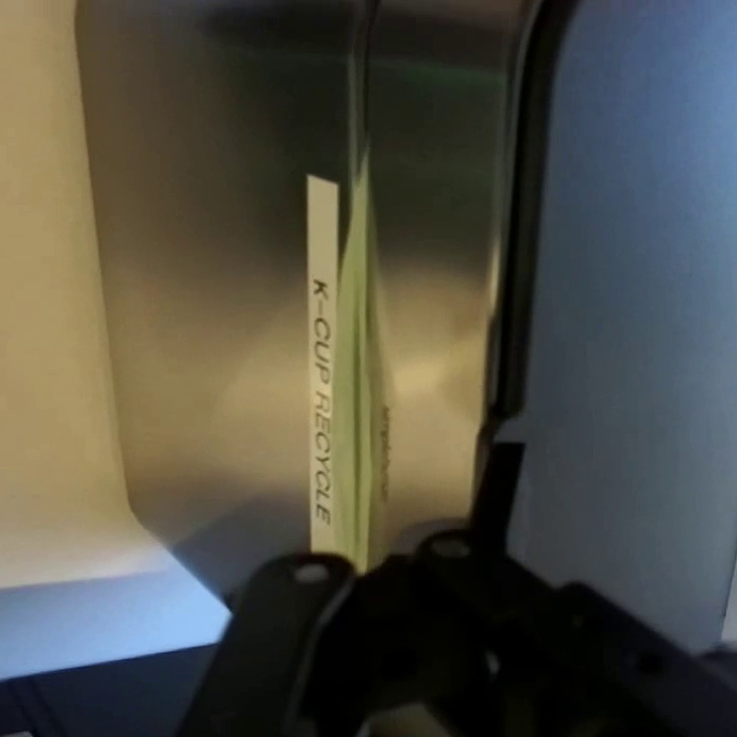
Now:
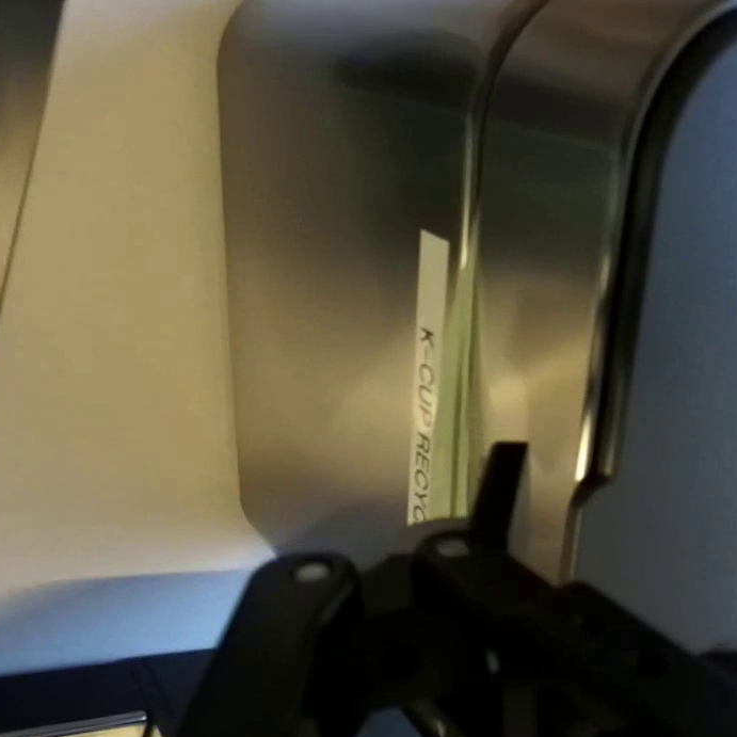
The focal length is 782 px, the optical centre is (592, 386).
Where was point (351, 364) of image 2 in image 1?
[240, 334]
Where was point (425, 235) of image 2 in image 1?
[311, 180]
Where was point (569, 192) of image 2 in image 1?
[457, 123]
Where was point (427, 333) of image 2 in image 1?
[320, 284]
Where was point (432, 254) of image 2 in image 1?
[321, 198]
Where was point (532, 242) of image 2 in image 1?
[423, 179]
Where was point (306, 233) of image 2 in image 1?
[184, 200]
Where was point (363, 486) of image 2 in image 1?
[261, 463]
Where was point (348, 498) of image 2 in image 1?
[245, 478]
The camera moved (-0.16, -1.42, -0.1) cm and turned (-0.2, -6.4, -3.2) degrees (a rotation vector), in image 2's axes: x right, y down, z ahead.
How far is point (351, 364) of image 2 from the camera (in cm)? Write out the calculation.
Match in image 1: (240, 334)
Lens distortion: small
With the camera's turn undone = (240, 334) rotated by (0.2, 6.4, 3.2) degrees = (344, 317)
Parallax in y = 317 - 364 = -47 px
Pixels from centre = 317 - 386 = -69 px
Depth = (focal length · move down - pixels from centre · move ahead) / parallax = (782 · (-1.42) - (-69) · (-0.1)) / (-47) = (-1110.44 - 6.9) / (-47) = -1117.34 / (-47) = 23.8 cm
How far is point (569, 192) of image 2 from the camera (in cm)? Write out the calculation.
Match in image 1: (457, 123)
Lens distortion: small
With the camera's turn undone = (457, 123) rotated by (0.2, 6.4, 3.2) degrees = (560, 118)
Parallax in y = 118 - 192 = -74 px
Pixels from centre = 118 - 386 = -268 px
Depth = (focal length · move down - pixels from centre · move ahead) / parallax = (782 · (-1.42) - (-268) · (-0.1)) / (-74) = (-1110.44 - 26.8) / (-74) = -1137.24 / (-74) = 15.4 cm
